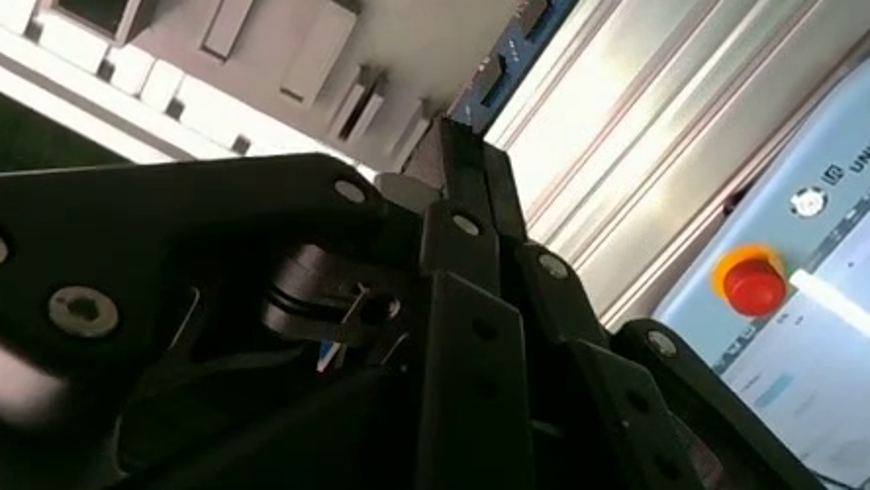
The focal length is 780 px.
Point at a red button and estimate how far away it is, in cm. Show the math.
Pixel: (755, 289)
Edges: (728, 301), (780, 275)
Size in the image = sqrt((780 - 728)^2 + (301 - 275)^2) = 58 px
Real size: about 2.8 cm
Distance = focal length * real size / size in the image = 780 * 2.8 / 58 = 37.7 cm
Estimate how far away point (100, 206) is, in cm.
8.5
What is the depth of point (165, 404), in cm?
8.7
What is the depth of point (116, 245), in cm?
8.1
